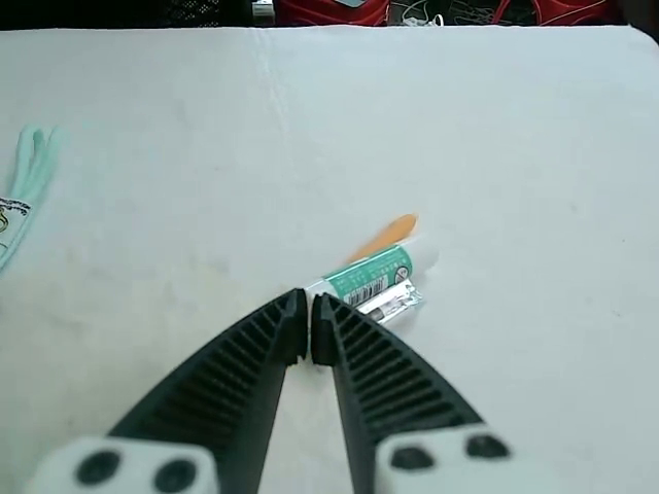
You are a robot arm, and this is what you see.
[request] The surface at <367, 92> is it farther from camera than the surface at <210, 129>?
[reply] Yes
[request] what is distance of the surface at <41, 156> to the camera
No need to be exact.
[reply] About 11 inches
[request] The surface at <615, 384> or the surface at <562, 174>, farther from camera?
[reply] The surface at <562, 174>
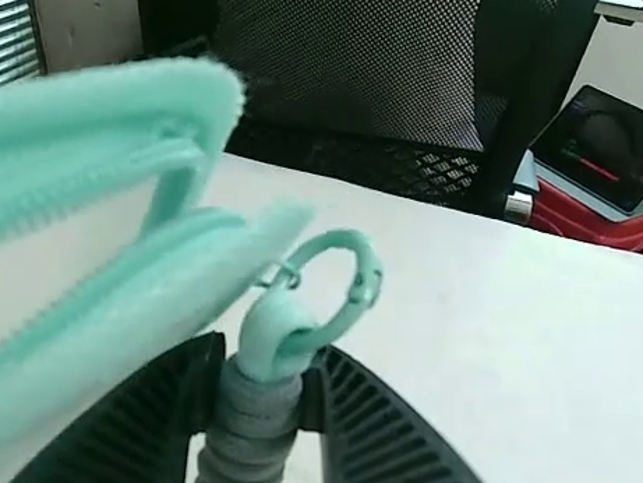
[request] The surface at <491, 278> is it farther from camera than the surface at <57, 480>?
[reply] Yes
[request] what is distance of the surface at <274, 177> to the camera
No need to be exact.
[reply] About 19 inches
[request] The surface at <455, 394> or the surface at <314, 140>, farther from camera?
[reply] The surface at <314, 140>
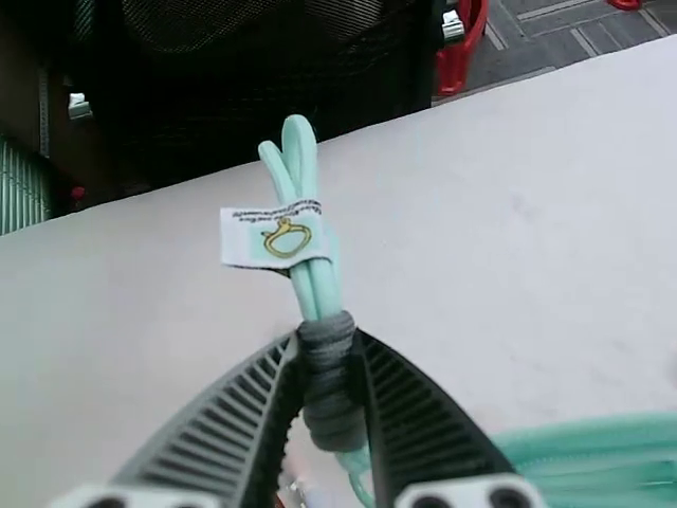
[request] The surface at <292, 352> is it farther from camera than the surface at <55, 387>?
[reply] No
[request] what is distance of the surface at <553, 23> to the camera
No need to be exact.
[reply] About 61 inches
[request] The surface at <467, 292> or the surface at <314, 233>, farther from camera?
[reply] The surface at <467, 292>
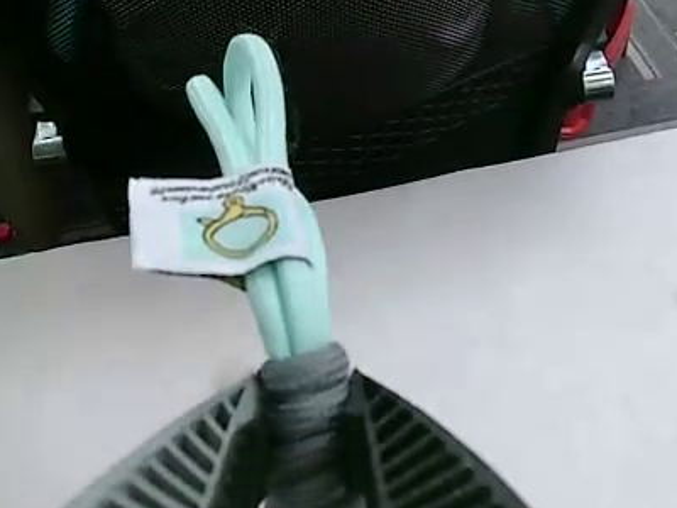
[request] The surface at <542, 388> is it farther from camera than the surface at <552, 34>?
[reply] No
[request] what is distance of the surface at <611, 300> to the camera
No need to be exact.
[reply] About 17 inches
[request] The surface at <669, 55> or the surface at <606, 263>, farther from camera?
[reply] The surface at <669, 55>
